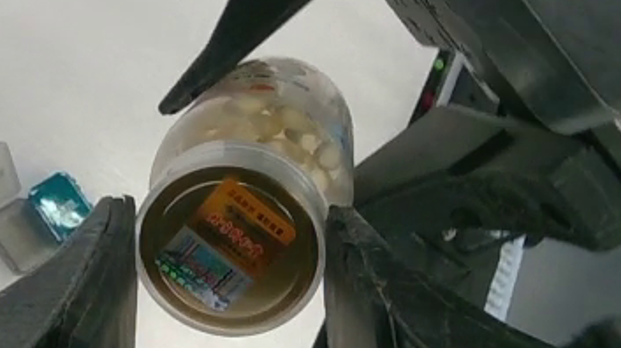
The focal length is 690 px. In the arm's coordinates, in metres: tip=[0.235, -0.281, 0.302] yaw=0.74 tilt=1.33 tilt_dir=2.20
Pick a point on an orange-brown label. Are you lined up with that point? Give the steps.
Orange-brown label: at (233, 239)
Going straight down, the gripper lands at: (232, 216)
Gap right in the image ~ -0.002 m
Gap up in the image ~ -0.006 m
Image right, in the arm's axes = (cos(yaw), sin(yaw)) = (cos(0.74), sin(0.74)) = (0.738, 0.674)
Image up, in the arm's axes = (-sin(yaw), cos(yaw)) = (-0.674, 0.738)
Move = gap right * image right + gap up * image up = -0.002 * (0.738, 0.674) + (-0.006) * (-0.674, 0.738) = (0.003, -0.006) m
Target = tip + move = (0.235, -0.281) + (0.003, -0.006) = (0.238, -0.287) m
Distance to move = sqrt(0.003**2 + (-0.006)**2) = 0.007 m
Lined up (within 0.02 m)? 0.007 < 0.02, so yes
